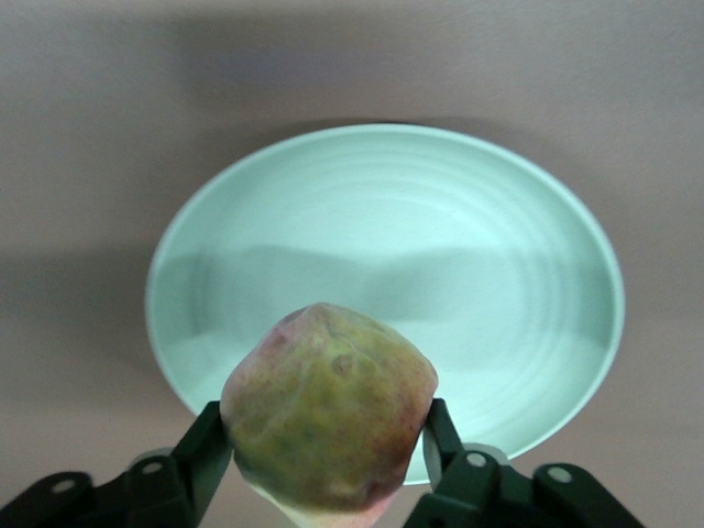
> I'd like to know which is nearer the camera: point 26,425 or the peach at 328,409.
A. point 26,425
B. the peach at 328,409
B
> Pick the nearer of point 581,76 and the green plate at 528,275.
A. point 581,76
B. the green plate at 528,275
A
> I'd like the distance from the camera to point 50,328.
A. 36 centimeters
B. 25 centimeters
B
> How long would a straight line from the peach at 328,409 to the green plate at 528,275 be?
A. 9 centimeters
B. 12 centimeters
B
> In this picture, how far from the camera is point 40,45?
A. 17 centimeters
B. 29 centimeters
A
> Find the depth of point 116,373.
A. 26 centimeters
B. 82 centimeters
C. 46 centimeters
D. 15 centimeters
A
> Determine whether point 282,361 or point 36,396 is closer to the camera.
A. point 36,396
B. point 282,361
B
